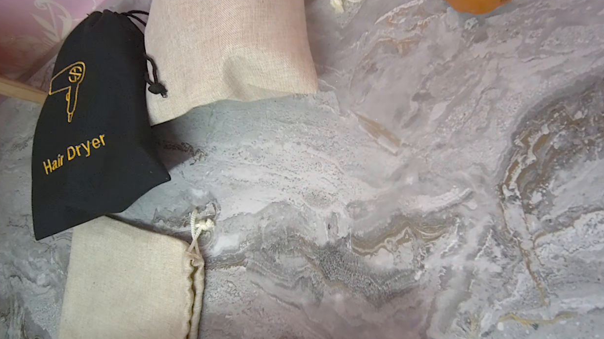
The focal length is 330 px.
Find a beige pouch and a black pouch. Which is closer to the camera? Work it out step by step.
Beige pouch: pixel (131, 309), depth ≈ 39.3 cm
Black pouch: pixel (95, 158), depth ≈ 34.2 cm
Depths: 34.2 < 39.3
Closer: black pouch
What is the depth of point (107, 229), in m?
0.417
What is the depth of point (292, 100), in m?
0.315
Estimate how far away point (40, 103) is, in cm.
46.9
